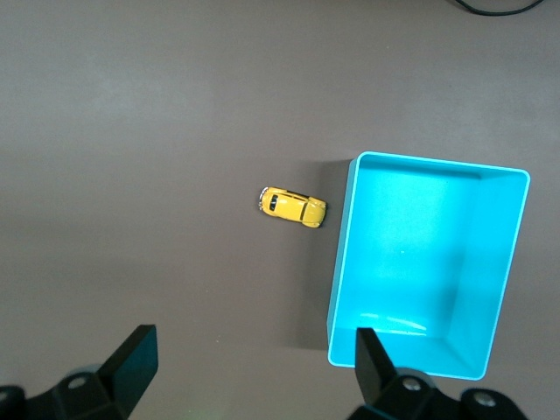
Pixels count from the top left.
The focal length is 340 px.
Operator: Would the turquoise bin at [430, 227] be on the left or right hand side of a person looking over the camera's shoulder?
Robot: right
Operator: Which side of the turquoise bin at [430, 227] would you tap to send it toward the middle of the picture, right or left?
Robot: right
